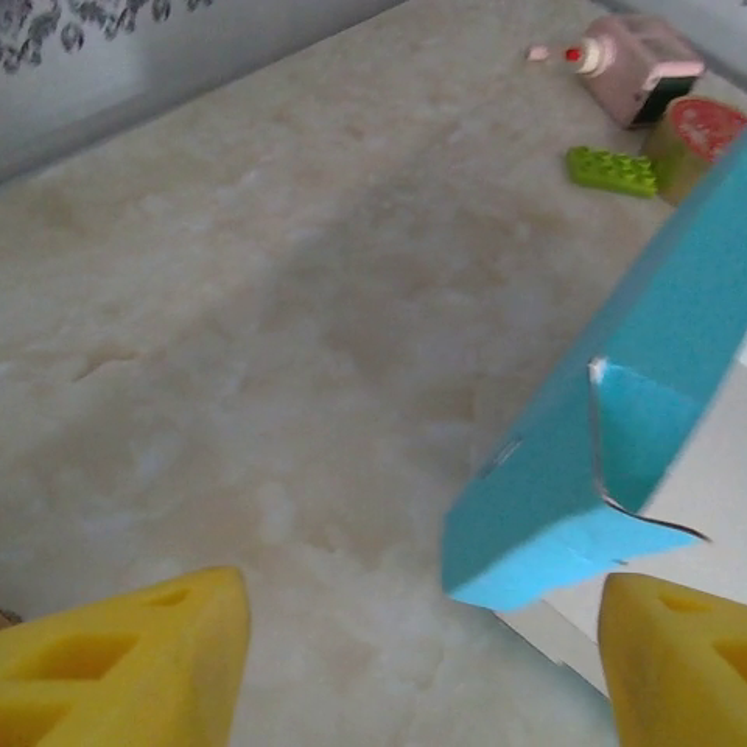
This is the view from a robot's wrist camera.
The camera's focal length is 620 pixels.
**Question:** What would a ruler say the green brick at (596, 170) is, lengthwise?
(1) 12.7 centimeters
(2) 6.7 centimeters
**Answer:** (2)

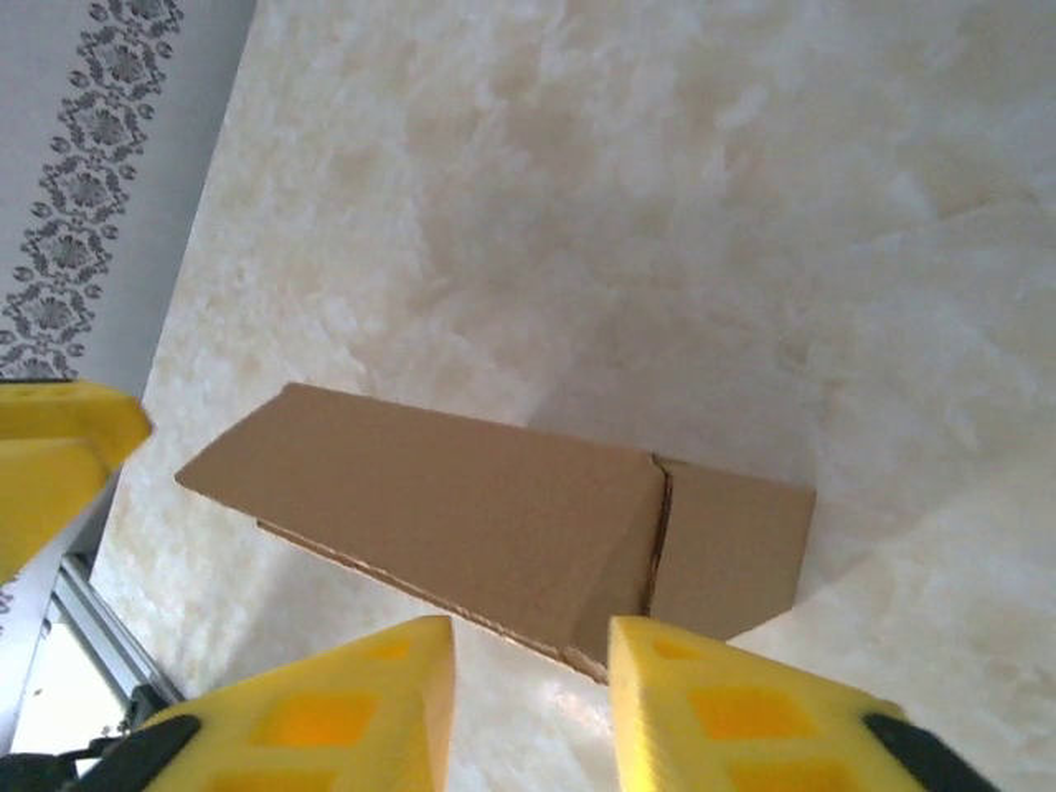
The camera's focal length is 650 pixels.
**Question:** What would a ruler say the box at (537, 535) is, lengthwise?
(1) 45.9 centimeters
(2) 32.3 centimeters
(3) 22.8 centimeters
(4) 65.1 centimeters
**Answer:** (3)

